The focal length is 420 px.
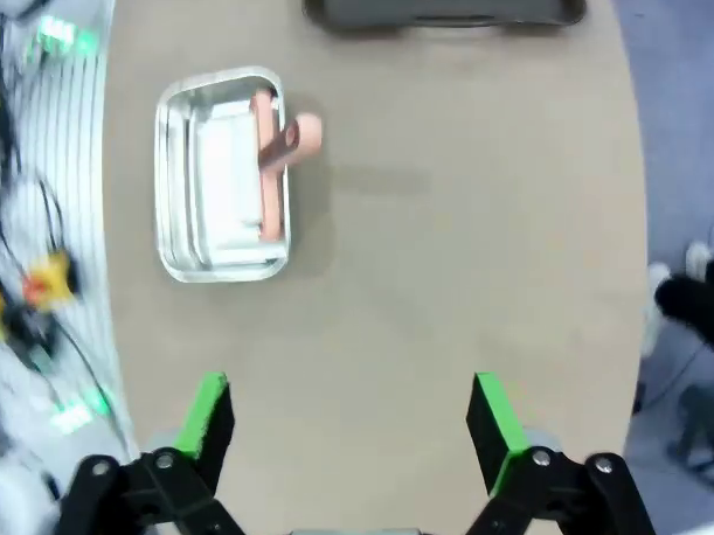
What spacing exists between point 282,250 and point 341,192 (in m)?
0.08

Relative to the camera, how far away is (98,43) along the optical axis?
1.831 ft

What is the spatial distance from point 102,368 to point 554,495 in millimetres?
731

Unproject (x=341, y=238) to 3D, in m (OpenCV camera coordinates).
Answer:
(-0.014, -0.027, 0.402)

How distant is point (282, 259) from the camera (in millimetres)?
356

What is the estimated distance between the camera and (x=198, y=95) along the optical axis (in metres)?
0.37

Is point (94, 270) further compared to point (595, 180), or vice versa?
point (94, 270)

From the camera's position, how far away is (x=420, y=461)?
0.42 metres

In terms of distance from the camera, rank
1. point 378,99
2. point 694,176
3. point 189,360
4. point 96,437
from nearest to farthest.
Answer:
point 378,99 → point 189,360 → point 96,437 → point 694,176

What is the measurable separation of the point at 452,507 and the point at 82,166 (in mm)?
733

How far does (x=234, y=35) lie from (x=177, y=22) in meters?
0.08

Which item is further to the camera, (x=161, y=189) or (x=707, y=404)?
(x=707, y=404)

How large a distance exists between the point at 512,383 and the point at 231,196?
339 mm

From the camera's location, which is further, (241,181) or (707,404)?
(707,404)

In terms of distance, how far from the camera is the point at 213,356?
0.43 m

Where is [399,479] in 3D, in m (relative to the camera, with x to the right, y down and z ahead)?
(0.046, 0.231, 0.422)

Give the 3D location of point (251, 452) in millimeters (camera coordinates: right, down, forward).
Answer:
(-119, 208, 438)

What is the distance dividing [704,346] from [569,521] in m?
1.59

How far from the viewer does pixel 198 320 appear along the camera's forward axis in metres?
0.43

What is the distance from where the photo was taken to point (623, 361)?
1.245 feet

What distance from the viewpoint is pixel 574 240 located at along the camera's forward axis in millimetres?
375

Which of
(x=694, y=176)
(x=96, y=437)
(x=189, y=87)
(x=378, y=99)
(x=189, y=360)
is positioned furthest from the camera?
(x=694, y=176)

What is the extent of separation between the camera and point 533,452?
3.72 inches
